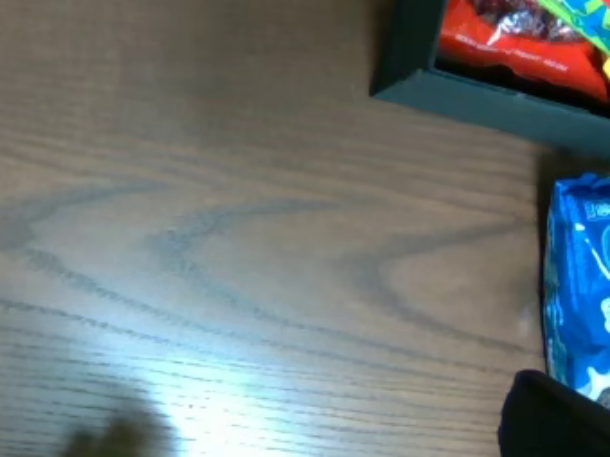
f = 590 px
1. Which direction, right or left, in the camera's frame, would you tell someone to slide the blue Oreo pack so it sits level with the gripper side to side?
left
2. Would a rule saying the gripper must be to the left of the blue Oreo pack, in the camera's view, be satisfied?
yes
